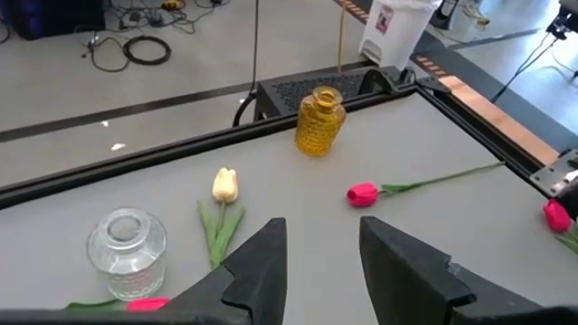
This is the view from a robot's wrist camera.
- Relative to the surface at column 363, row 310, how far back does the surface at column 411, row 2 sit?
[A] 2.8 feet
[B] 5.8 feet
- B
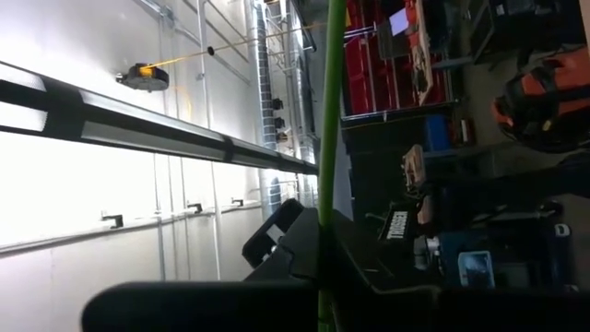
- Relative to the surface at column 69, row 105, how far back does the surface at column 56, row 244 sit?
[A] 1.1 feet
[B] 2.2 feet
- B
